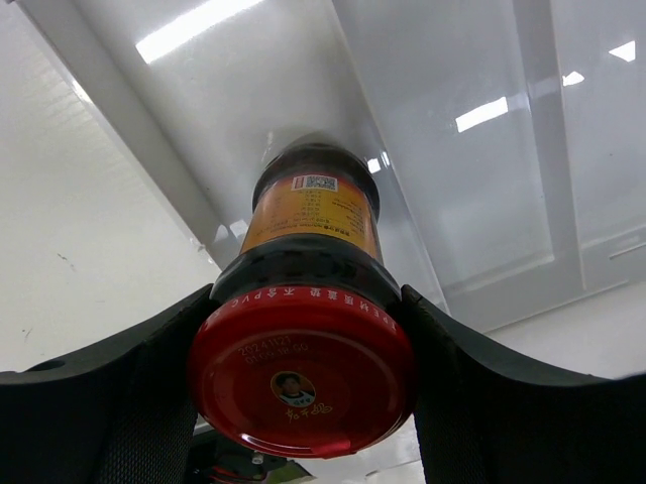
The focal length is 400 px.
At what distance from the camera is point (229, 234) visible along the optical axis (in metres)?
0.235

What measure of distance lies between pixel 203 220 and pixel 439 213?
0.137m

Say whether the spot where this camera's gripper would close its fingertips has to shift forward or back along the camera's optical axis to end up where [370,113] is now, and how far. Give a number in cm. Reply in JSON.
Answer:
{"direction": "forward", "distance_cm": 5.5}

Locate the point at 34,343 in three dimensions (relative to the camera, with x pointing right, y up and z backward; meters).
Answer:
(-0.206, -0.070, -0.281)

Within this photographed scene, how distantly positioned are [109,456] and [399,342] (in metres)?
0.067

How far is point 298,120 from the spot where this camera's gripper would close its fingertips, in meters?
0.098

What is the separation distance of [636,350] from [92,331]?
416 millimetres

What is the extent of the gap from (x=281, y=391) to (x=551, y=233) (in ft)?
0.714

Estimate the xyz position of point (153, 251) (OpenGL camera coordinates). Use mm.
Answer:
(-105, -4, -246)

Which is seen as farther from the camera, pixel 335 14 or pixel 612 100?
pixel 612 100

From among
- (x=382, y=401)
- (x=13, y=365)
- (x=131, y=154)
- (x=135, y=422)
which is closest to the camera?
(x=135, y=422)

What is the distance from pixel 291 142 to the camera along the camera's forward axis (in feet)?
0.688

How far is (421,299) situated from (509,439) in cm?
6.5

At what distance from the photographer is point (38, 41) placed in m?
0.145

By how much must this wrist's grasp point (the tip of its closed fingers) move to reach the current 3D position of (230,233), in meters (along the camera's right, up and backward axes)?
(-0.049, 0.024, -0.086)

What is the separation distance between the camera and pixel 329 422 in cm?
11.2

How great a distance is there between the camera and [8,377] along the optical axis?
0.062 meters

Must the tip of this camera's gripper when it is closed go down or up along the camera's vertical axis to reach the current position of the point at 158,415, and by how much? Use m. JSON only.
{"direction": "down", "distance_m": 0.023}

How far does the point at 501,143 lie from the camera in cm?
21.6

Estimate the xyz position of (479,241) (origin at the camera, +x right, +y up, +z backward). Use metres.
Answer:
(0.099, 0.003, -0.251)

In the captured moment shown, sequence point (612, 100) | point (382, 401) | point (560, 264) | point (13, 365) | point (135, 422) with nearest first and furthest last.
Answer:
point (135, 422)
point (382, 401)
point (612, 100)
point (560, 264)
point (13, 365)

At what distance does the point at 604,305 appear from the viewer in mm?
284

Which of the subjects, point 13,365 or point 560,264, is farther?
point 13,365

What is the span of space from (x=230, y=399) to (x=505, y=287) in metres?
0.224

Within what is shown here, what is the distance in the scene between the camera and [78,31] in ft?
0.545

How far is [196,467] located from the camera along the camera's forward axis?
1.157 ft

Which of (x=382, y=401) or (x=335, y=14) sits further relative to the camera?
(x=335, y=14)
